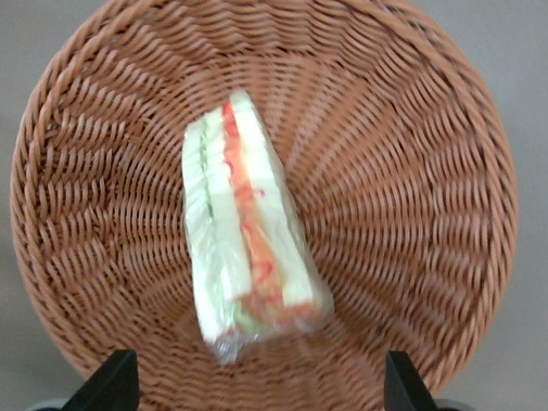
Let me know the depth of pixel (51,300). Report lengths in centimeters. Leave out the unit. 25.9
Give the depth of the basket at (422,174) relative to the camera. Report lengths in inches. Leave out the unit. 10.5
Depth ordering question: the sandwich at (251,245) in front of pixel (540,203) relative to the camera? Yes
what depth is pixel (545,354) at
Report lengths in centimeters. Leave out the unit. 29.1
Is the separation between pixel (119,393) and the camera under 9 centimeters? No
